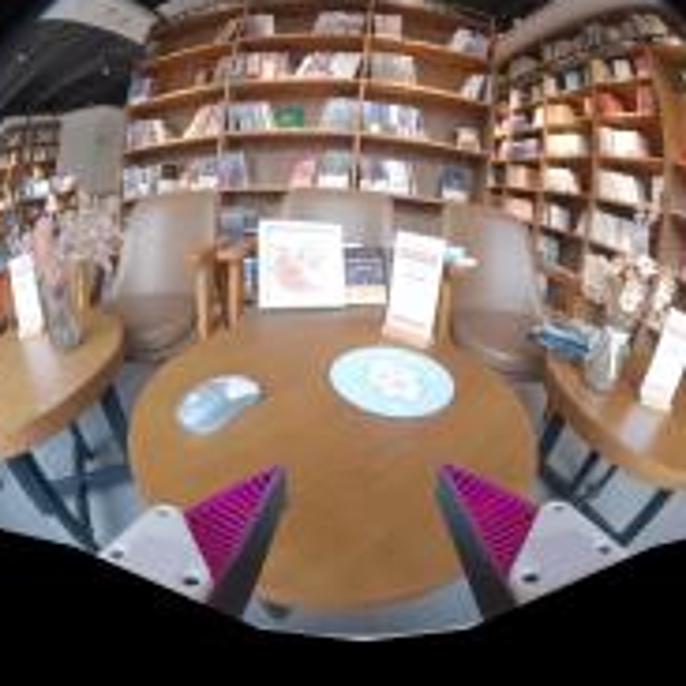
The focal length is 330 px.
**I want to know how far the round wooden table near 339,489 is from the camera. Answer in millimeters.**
I'd say 322 millimeters.

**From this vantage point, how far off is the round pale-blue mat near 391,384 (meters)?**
I'd say 0.509 meters.

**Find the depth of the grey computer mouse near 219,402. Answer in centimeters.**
Roughly 38.8 centimeters from the viewpoint.

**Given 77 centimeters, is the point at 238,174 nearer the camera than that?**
no

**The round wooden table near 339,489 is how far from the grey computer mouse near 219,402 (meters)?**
Looks like 0.183 meters.

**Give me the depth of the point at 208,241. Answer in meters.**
Close to 1.158 meters.

